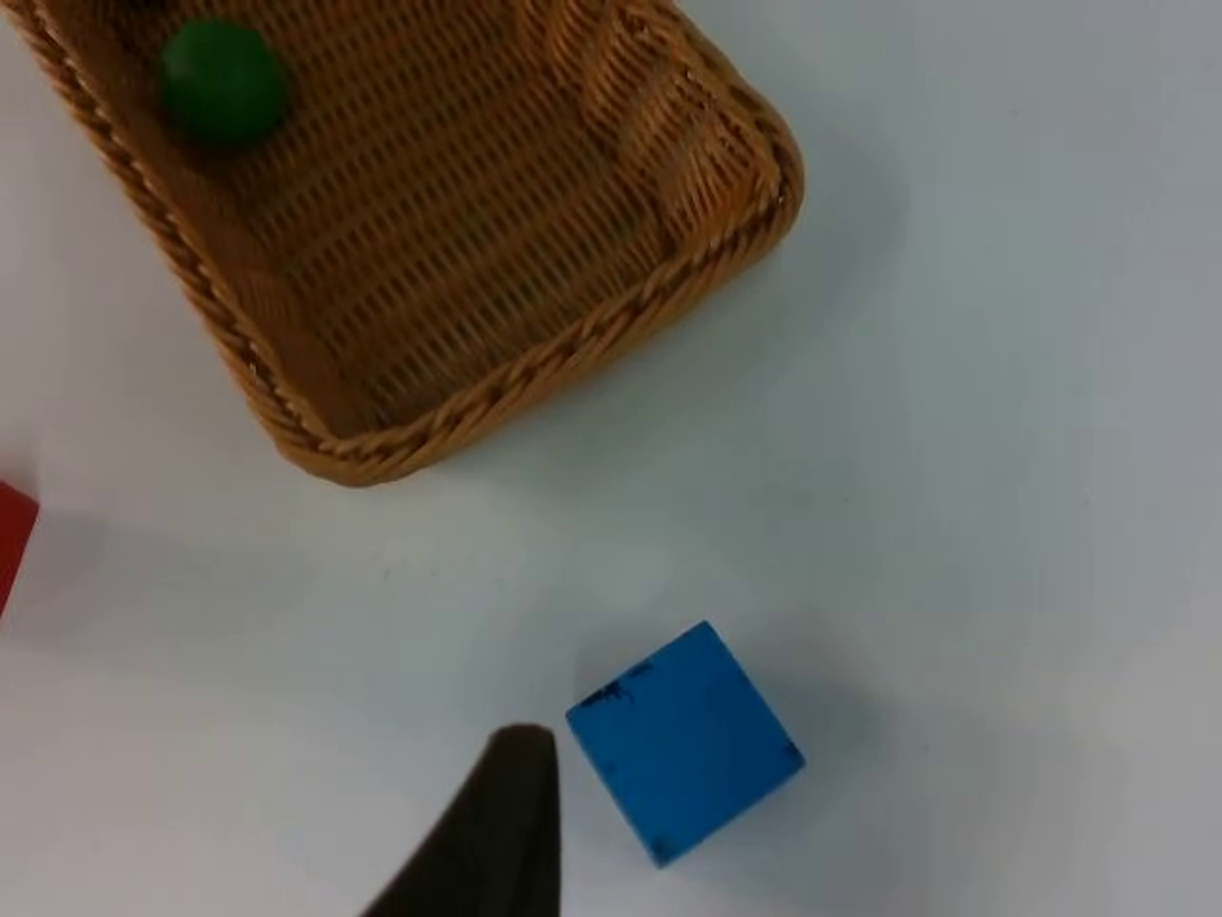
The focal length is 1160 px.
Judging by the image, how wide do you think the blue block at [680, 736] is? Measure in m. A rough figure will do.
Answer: 0.05
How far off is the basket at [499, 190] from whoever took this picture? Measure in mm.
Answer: 433
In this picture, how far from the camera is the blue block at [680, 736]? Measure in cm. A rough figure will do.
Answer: 33
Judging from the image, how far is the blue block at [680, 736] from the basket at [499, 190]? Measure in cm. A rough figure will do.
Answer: 22
